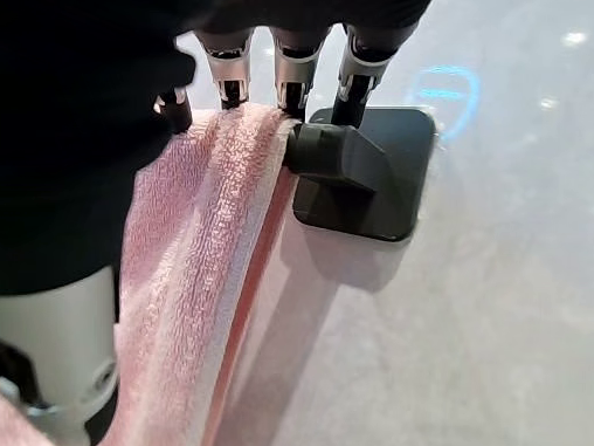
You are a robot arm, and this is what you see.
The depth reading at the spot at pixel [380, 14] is 89 mm.
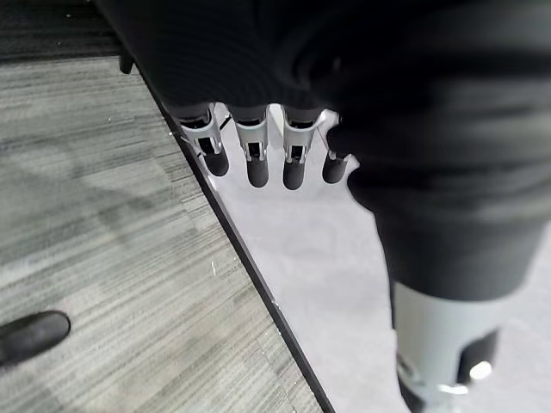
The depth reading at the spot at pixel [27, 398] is 438 mm.
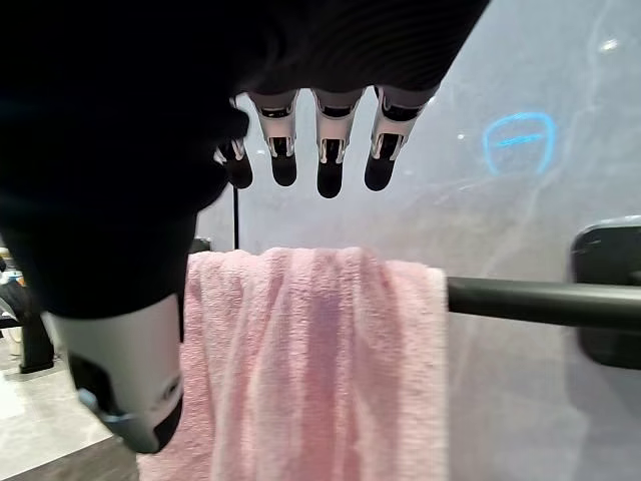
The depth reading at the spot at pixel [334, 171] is 173 mm.
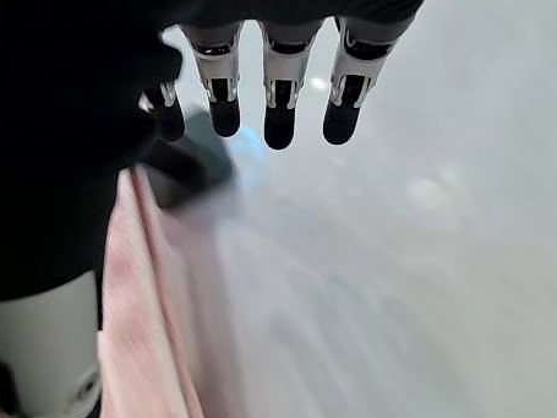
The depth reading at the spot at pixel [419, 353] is 260 mm.
